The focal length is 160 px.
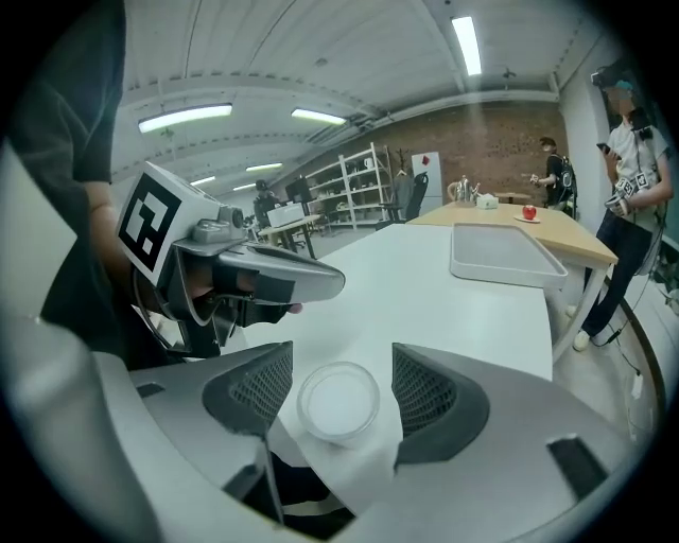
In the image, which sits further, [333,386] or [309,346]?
[309,346]

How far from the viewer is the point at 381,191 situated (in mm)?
3372

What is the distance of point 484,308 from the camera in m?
0.204

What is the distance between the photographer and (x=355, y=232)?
397.5cm

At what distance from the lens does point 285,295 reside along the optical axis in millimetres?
119

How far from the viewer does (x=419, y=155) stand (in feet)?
8.084

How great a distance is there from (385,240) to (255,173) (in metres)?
5.983

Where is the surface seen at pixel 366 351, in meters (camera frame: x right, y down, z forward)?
(0.038, 0.117, 0.203)

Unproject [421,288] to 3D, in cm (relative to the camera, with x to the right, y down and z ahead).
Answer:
(16.5, 4.5, 29.7)

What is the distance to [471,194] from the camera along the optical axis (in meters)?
0.924

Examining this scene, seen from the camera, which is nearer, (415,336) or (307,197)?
(415,336)

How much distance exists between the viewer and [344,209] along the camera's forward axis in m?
4.290

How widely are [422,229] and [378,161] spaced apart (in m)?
3.408

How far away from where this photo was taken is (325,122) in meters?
3.105

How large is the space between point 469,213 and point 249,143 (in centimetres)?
436.9

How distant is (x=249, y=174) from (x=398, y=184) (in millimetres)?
4787

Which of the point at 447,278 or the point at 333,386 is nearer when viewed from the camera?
the point at 333,386

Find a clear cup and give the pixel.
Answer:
(337, 404)
